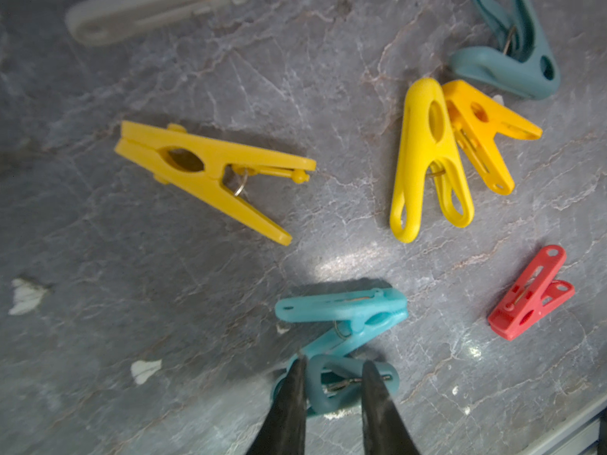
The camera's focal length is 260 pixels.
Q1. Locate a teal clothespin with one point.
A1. (x=342, y=385)

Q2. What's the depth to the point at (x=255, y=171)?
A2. It's about 88 millimeters away.

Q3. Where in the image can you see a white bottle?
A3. I can't tell, because I don't see any white bottle.

